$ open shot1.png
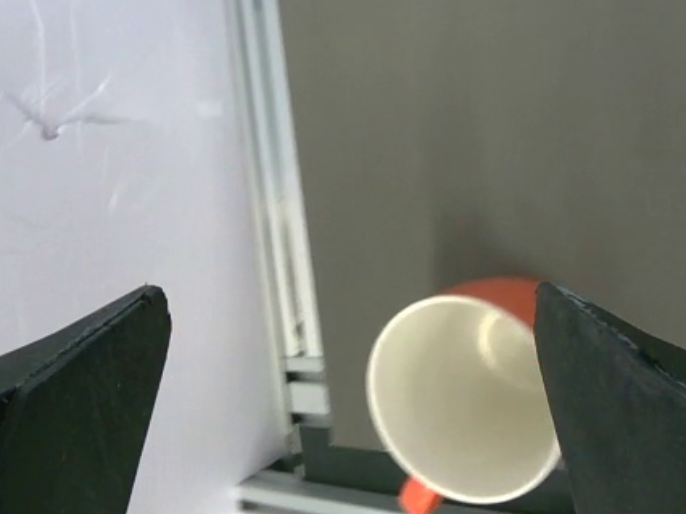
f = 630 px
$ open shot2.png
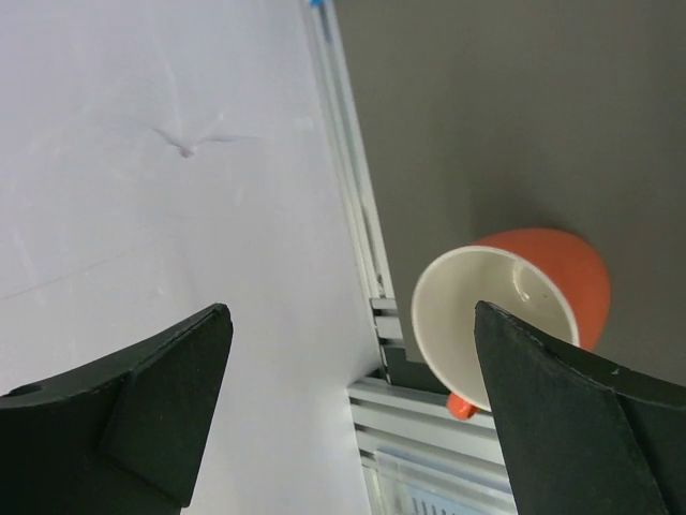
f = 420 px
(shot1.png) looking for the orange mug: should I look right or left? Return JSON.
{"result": "right"}
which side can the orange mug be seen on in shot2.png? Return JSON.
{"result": "right"}
